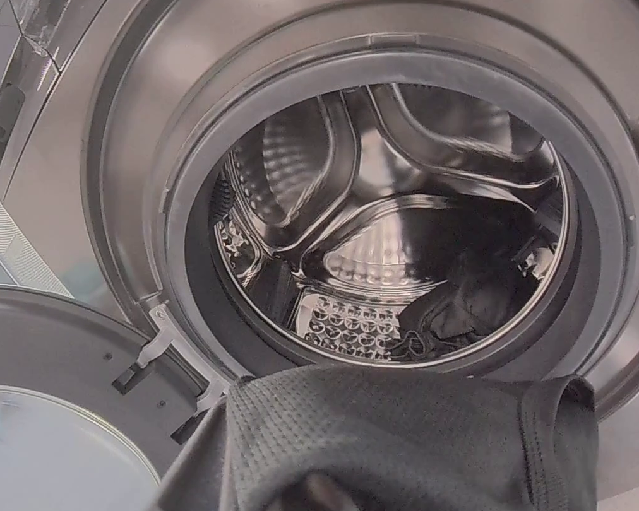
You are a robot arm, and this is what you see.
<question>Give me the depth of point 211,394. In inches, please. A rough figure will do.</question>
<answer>12 in</answer>
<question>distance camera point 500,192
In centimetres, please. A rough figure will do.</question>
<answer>45 cm</answer>
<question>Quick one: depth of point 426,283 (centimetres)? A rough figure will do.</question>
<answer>55 cm</answer>
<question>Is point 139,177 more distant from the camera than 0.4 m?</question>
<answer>No</answer>
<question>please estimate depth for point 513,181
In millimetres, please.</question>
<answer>440 mm</answer>
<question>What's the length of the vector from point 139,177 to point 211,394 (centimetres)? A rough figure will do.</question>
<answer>22 cm</answer>
